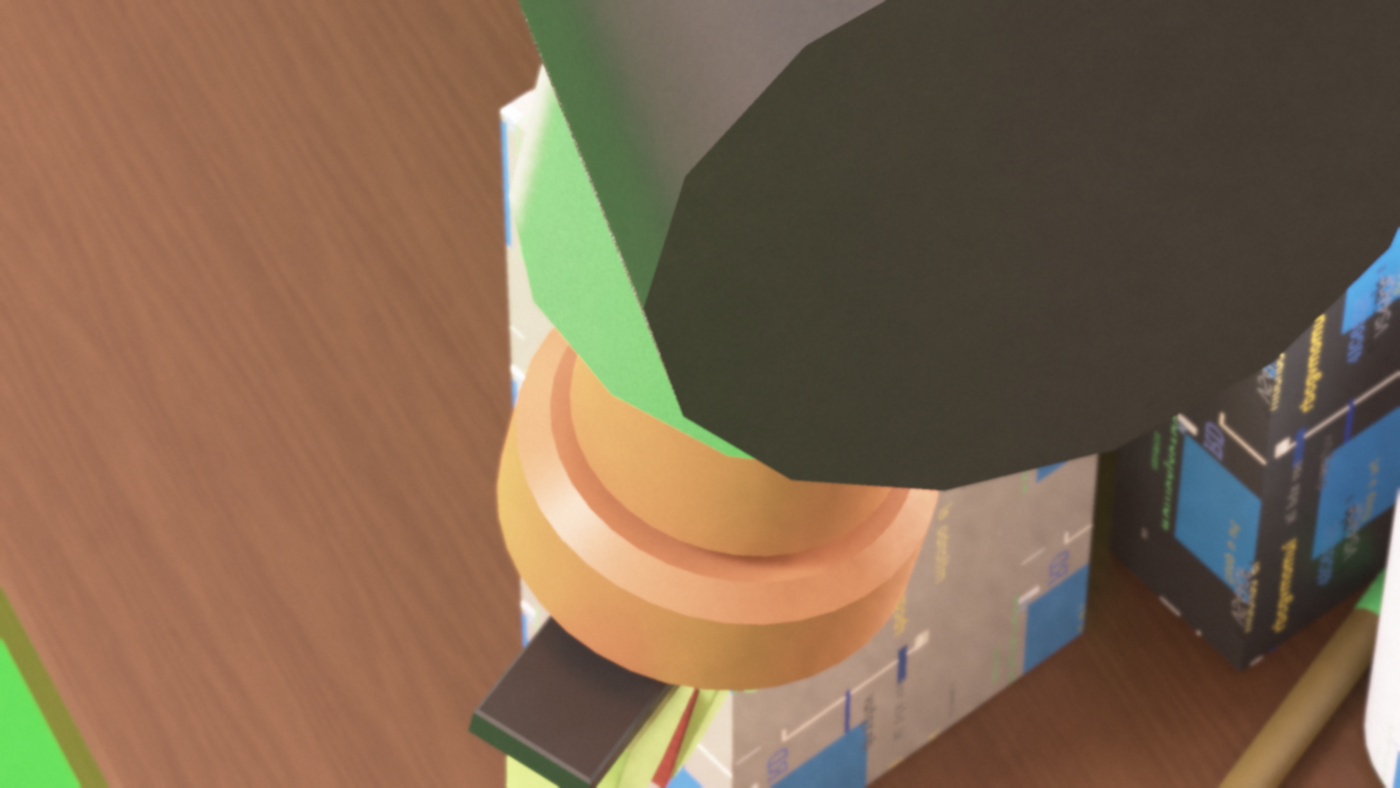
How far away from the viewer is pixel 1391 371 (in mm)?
1139

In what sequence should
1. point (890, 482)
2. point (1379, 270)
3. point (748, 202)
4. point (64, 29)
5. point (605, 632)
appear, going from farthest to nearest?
1. point (64, 29)
2. point (1379, 270)
3. point (605, 632)
4. point (890, 482)
5. point (748, 202)

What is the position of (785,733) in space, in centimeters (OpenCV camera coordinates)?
(1.6, 6.5, 112.6)

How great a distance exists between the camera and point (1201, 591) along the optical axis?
1176 mm

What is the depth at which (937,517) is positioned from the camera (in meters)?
1.113

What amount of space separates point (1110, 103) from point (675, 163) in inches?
2.05

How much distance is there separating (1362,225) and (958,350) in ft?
0.171

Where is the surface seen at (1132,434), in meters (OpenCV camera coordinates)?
(0.054, 0.005, 0.735)

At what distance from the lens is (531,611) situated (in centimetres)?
115.8

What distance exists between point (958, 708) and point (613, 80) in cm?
49.4

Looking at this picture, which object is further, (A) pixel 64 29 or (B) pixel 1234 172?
(A) pixel 64 29

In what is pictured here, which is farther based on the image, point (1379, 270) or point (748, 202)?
point (1379, 270)

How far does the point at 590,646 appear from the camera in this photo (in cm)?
82.1

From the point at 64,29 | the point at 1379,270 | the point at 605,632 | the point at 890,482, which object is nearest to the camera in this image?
the point at 890,482

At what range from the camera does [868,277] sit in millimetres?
695

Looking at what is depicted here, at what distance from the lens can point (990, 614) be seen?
115.4 cm

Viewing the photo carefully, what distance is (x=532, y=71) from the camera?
4.211 feet

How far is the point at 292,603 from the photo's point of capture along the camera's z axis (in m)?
1.193

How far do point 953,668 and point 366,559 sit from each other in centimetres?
12.7

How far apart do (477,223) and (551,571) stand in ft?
1.457

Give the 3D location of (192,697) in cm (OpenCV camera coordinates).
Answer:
(-10.1, 6.1, 117.8)

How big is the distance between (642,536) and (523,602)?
1.156 ft

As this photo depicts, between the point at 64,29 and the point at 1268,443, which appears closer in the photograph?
the point at 1268,443
